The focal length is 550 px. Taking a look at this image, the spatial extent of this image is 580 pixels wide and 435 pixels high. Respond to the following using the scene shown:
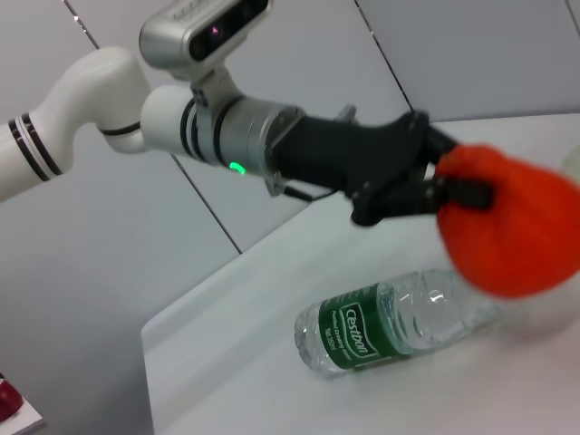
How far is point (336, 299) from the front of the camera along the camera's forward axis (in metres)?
0.442

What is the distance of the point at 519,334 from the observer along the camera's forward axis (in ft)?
1.270

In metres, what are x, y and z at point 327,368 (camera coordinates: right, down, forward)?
(0.025, 0.119, 0.440)

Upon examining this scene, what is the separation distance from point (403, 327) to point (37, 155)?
32.9cm

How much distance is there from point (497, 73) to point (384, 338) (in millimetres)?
498

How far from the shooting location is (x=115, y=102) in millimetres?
468

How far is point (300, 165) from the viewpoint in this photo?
1.274 ft

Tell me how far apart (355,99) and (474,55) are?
0.240 meters

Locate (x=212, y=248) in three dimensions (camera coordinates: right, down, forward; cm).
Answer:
(-13.7, 4.9, 90.0)

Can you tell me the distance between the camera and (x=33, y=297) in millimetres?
814

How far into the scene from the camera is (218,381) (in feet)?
1.886

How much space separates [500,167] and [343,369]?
20.8 centimetres

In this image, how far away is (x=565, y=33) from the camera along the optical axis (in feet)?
2.035

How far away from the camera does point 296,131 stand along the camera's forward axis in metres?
0.398

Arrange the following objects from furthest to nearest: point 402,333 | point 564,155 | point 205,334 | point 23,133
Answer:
1. point 205,334
2. point 564,155
3. point 23,133
4. point 402,333

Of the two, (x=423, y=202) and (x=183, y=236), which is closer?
(x=423, y=202)

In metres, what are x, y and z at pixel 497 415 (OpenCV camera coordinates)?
(0.123, 0.120, 0.337)

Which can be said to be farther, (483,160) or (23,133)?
(23,133)

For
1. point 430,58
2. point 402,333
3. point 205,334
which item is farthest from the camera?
point 430,58

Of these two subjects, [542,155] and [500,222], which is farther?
[542,155]

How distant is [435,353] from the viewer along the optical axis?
42.0 cm

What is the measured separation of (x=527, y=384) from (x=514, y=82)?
508 mm

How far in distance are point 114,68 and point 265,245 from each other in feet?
1.531
